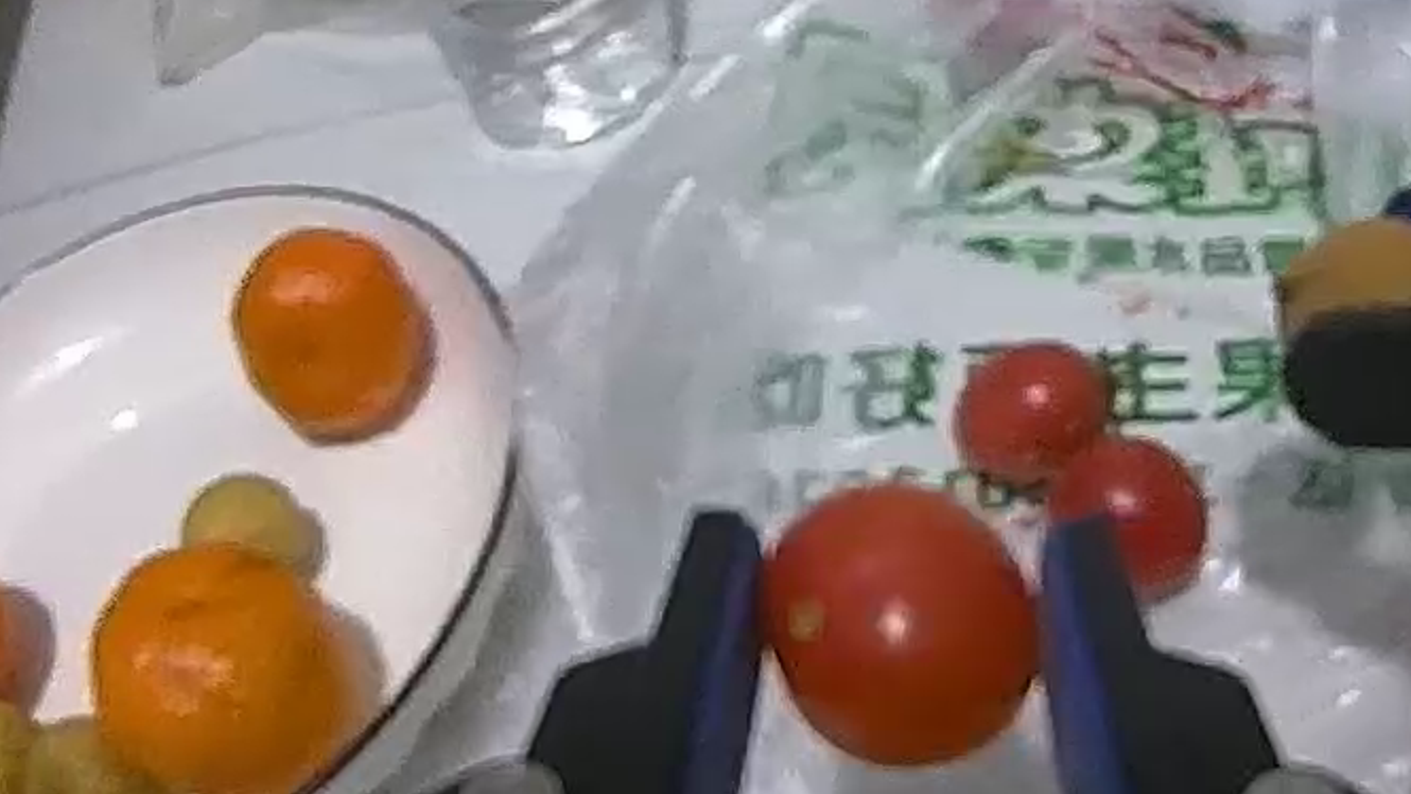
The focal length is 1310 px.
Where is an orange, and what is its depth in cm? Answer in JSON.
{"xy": [221, 678], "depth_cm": 17.0}
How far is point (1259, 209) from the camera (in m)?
0.289
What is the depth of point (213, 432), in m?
0.258
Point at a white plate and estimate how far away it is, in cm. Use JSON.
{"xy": [56, 438], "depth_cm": 25.6}
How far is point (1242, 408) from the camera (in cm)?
24.7
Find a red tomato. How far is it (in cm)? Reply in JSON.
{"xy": [904, 629], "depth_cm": 11.0}
